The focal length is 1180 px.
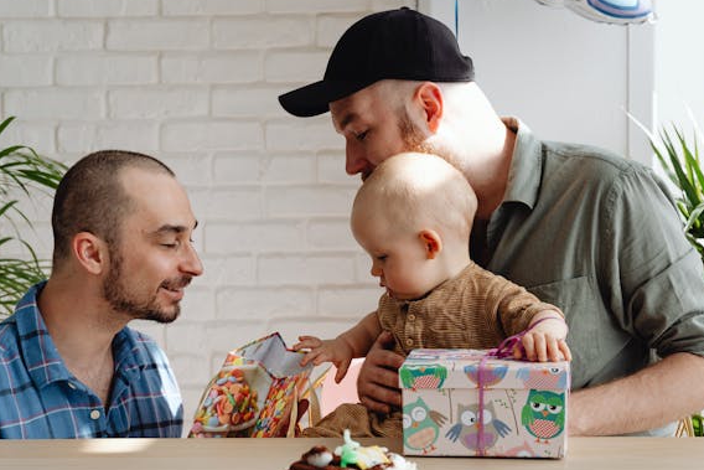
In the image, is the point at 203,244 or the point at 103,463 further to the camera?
the point at 203,244

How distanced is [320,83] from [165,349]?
183 centimetres

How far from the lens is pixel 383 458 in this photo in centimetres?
123

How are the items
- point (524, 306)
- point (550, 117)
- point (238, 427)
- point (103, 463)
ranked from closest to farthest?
point (103, 463), point (524, 306), point (238, 427), point (550, 117)

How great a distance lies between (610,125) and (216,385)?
1.68m

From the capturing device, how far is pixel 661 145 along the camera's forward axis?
11.4 ft

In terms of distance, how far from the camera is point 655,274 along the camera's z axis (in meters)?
1.85

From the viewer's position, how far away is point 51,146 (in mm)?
3704

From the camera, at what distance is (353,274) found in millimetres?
3665

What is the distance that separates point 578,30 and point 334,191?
90 centimetres

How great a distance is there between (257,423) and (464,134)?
0.60 meters

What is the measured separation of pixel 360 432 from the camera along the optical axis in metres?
1.80

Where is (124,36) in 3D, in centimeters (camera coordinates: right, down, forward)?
(-71, -62, 369)

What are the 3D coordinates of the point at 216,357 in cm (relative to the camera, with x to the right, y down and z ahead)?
(-43, 39, 370)

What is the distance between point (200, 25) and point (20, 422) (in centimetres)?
194

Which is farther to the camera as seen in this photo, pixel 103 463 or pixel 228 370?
pixel 228 370

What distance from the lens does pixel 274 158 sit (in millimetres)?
3686

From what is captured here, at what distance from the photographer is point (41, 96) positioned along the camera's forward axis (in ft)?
12.2

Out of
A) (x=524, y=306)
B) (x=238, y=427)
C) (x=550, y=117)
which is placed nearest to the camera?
(x=524, y=306)

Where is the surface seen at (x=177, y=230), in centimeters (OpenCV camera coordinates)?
(-33, -1, 222)

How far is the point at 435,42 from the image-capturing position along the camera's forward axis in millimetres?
2037

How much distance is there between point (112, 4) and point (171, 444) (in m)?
2.42

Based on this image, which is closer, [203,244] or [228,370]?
[228,370]
